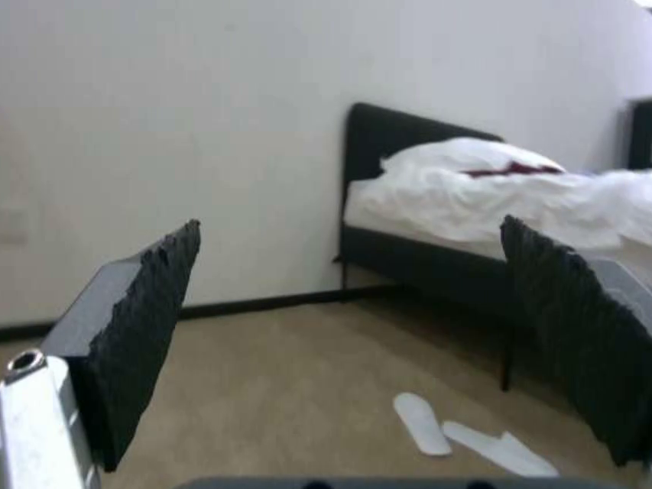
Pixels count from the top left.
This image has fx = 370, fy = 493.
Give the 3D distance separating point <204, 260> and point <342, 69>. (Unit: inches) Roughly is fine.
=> ~38 in
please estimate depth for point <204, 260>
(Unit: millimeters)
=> The camera is 1569 mm from point <204, 260>.
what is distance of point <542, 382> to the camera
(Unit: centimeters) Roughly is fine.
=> It's about 127 cm away.
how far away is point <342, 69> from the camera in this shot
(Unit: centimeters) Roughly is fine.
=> Roughly 185 cm.
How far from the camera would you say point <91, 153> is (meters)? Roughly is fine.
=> Approximately 1.30 m.
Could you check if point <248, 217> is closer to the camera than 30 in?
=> nope
